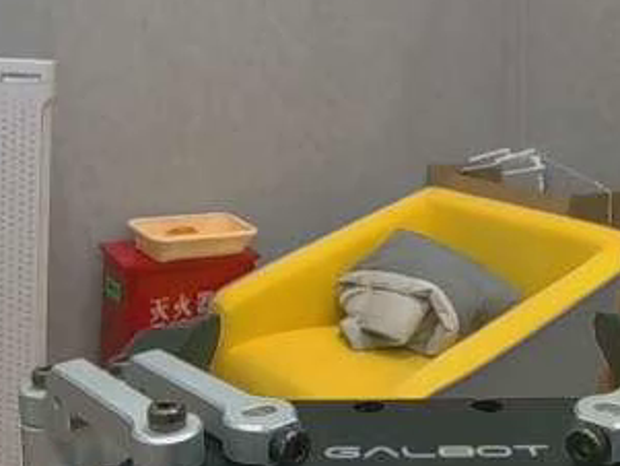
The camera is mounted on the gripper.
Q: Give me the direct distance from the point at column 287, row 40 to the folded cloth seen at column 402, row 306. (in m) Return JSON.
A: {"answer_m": 0.87}
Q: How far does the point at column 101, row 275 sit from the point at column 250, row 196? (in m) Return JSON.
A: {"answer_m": 0.46}
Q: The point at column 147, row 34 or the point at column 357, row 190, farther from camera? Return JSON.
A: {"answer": "point at column 357, row 190"}
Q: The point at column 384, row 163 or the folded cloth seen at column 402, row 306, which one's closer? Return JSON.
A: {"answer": "folded cloth seen at column 402, row 306"}
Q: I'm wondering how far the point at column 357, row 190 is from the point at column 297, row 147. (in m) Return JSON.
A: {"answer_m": 0.26}
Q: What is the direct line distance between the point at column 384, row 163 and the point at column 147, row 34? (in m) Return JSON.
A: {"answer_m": 0.87}
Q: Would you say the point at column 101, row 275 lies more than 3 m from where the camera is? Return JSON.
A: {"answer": false}
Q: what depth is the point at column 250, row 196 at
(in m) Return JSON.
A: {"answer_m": 2.34}
